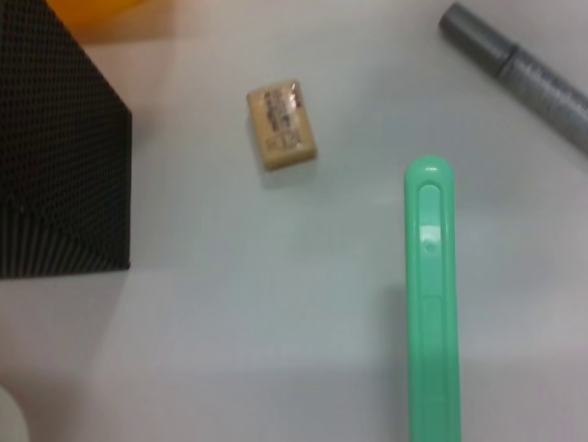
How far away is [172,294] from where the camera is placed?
236 mm

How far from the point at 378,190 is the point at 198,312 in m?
0.088

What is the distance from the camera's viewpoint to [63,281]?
24.2 cm

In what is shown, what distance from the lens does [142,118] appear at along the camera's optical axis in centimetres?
25.8

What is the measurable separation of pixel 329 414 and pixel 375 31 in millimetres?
161

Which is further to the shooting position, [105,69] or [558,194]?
[105,69]

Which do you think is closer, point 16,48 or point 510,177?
point 16,48

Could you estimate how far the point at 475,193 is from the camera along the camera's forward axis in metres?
0.236

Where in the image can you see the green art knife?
[432, 301]

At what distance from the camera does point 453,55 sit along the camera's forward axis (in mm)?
252

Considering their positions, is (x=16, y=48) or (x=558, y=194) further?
(x=558, y=194)

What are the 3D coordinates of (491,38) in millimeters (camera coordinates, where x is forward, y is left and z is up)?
(238, -78, 73)

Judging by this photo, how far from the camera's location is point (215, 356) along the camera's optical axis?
0.749 feet

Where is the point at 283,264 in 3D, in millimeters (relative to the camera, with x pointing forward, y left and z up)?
(235, 4, -18)

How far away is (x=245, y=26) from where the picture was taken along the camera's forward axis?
0.265 meters

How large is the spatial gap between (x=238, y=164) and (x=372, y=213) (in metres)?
0.060

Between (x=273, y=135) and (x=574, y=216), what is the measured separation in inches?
4.76

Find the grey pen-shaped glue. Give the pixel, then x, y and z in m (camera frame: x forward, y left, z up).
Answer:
[531, 73], at (0.232, -0.092, 0.057)

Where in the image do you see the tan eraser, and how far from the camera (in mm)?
[282,125], 237 mm

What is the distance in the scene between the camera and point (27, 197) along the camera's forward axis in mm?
158
